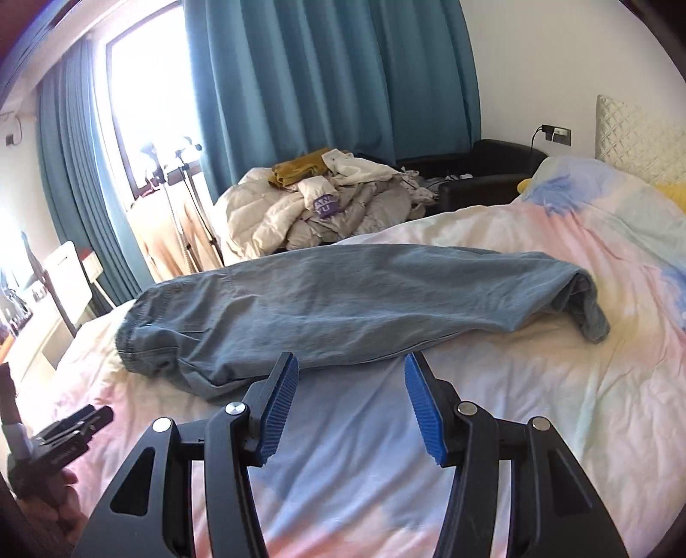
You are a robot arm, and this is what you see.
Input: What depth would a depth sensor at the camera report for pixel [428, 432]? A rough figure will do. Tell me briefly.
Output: Estimated at 79 mm.
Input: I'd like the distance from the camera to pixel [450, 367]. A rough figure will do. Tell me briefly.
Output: 316 mm from the camera.
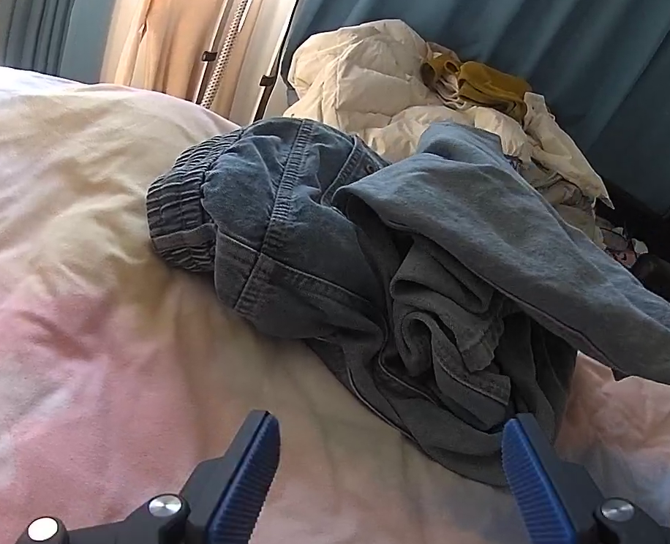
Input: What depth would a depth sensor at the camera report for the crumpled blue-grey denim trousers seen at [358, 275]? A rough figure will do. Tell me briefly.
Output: Estimated at 286 mm.
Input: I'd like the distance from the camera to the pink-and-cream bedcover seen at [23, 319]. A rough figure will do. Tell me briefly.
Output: 207 mm from the camera.
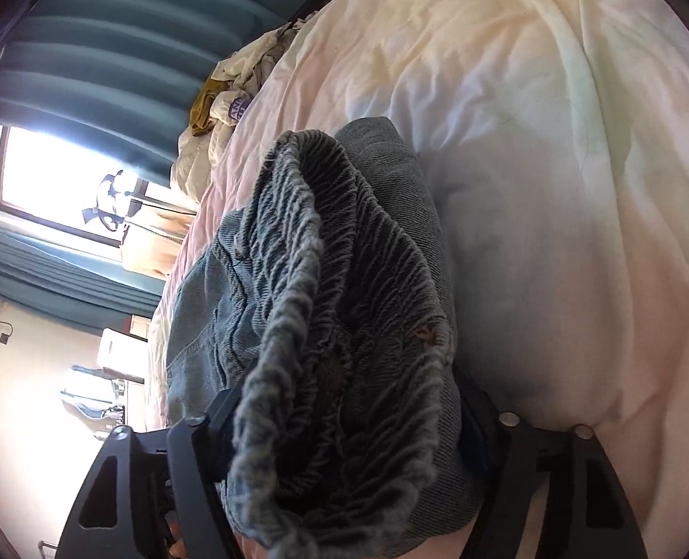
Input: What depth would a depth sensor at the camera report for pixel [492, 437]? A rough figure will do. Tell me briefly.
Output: Estimated at 64 mm.
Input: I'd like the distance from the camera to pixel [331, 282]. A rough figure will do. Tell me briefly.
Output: 90 mm from the camera.
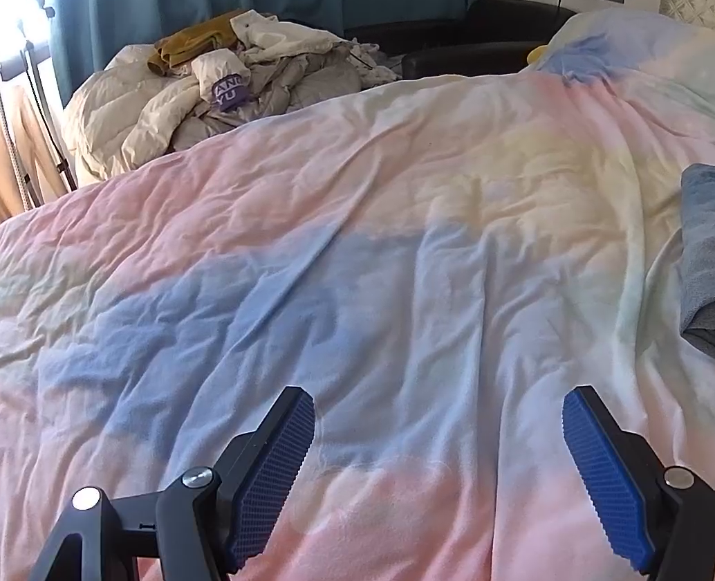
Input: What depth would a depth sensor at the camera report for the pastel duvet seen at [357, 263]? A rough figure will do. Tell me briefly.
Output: Estimated at 377 mm.
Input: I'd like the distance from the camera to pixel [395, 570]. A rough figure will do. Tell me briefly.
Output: 183 mm from the camera.
